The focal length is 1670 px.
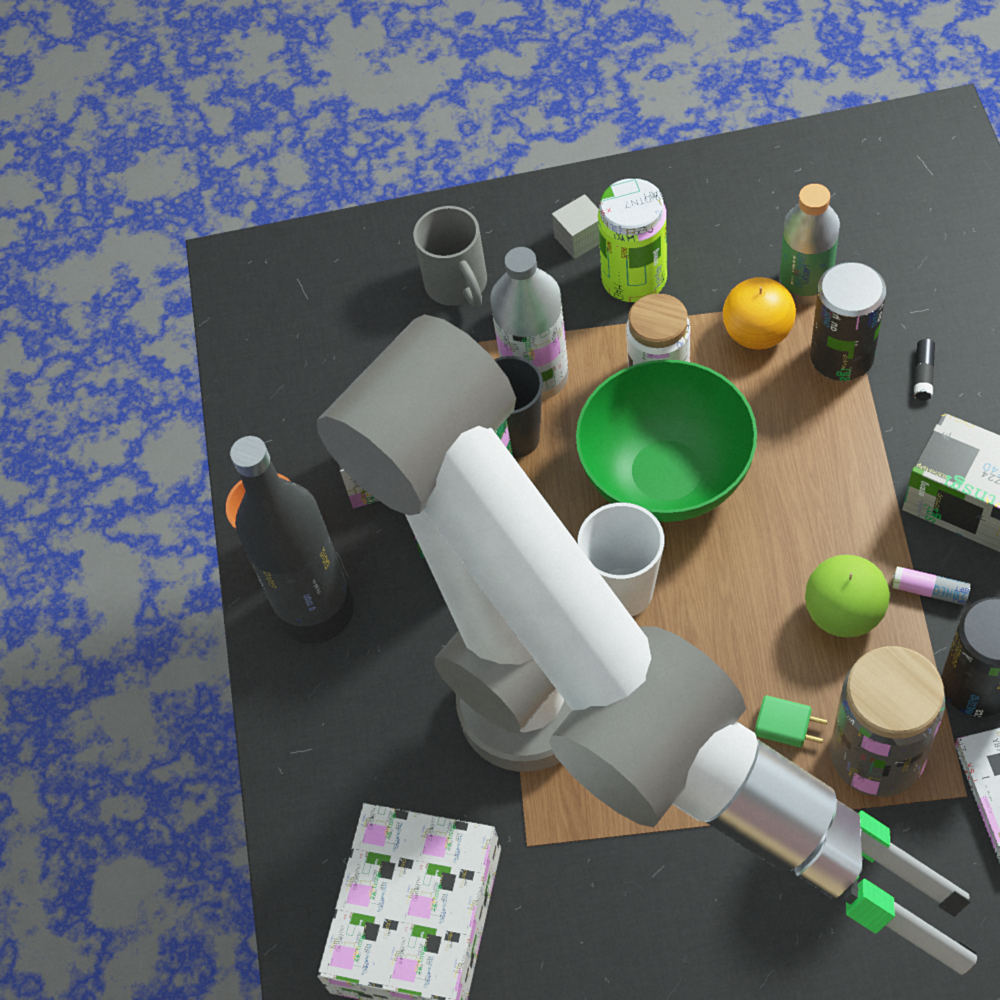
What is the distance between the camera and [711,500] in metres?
1.594

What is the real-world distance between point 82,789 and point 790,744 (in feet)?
3.987

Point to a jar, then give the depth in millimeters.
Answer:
[657, 330], 1661 millimeters

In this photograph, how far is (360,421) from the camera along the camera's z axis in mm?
1145

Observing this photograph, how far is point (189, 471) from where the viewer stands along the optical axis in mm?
2625

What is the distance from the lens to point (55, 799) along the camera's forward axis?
237.1cm

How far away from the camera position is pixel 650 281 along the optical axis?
1777 mm

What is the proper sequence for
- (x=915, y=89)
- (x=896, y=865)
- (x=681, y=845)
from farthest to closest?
(x=915, y=89) → (x=681, y=845) → (x=896, y=865)

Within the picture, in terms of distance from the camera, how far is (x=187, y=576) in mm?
2531

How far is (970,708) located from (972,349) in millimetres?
413

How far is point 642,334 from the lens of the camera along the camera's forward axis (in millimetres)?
1661

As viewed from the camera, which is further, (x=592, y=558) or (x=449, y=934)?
(x=592, y=558)

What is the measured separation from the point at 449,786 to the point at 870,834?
0.443 meters

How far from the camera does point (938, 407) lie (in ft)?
5.603

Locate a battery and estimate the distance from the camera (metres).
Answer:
(931, 585), 1.587 metres

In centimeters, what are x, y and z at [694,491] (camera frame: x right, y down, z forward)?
(19.5, -0.9, 167.9)

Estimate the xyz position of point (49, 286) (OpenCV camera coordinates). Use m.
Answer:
(-0.765, -0.362, 2.836)

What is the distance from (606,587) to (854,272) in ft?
1.981

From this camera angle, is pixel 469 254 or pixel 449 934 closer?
pixel 449 934
